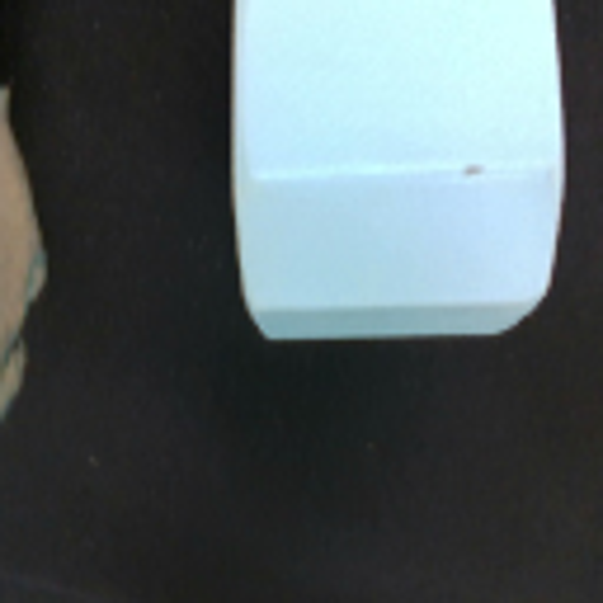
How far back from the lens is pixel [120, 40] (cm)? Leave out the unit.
12.8
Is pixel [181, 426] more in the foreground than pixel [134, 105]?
No.
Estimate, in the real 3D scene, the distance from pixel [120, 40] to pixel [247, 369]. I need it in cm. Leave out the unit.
6.8
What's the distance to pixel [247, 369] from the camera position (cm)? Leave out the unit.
15.5
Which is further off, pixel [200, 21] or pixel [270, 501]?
pixel [270, 501]
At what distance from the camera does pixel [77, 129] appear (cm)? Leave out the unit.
13.3
